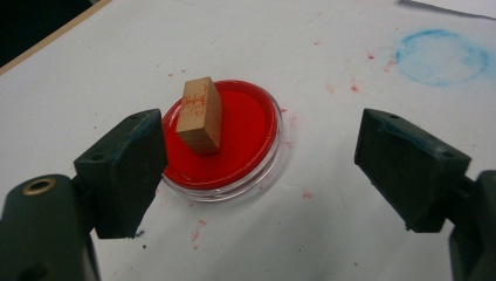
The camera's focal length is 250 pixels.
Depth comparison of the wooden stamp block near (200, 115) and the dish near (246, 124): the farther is the dish.
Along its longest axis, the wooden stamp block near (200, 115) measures 4.1 cm.
